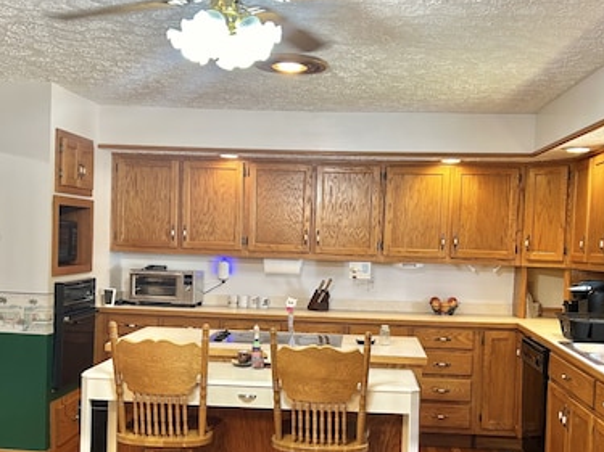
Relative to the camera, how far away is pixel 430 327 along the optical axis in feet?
17.4

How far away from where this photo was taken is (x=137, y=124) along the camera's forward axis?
5482 millimetres

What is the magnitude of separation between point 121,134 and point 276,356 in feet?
9.76

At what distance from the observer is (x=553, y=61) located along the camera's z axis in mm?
3776

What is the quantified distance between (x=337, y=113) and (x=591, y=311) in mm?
2229

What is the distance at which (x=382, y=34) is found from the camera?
3354 millimetres

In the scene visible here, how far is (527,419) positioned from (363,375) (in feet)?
7.17

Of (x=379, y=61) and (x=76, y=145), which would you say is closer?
(x=379, y=61)

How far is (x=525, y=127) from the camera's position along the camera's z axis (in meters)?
5.32

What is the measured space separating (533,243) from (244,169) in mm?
2245

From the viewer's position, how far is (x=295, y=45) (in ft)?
11.7

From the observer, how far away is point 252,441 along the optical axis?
11.7ft

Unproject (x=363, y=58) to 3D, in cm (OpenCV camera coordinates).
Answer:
(31, -85, 381)

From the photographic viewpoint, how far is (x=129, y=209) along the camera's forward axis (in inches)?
224

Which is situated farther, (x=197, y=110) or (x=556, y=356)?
(x=197, y=110)

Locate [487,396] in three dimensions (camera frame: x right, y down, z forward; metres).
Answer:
(1.34, 1.23, 5.23)

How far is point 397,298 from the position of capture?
592 centimetres

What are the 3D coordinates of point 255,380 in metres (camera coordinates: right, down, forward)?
(-0.21, 0.70, 3.28)

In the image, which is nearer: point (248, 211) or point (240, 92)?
point (240, 92)

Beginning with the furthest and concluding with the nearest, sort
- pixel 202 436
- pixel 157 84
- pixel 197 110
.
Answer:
pixel 197 110 → pixel 157 84 → pixel 202 436

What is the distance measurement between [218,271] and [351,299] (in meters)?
1.11

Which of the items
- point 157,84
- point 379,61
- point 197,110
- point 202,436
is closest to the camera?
point 202,436

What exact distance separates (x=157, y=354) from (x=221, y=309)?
7.90 ft
